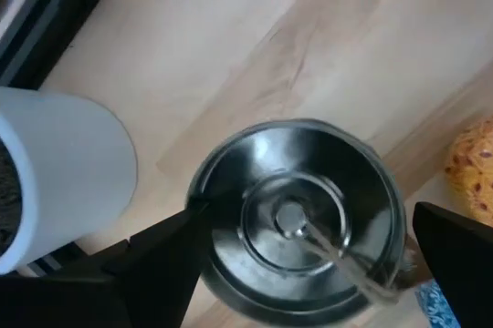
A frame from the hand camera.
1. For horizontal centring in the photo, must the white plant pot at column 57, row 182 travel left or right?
right
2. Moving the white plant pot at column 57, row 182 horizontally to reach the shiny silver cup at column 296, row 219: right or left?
right
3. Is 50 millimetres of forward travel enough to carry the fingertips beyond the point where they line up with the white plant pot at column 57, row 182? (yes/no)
yes
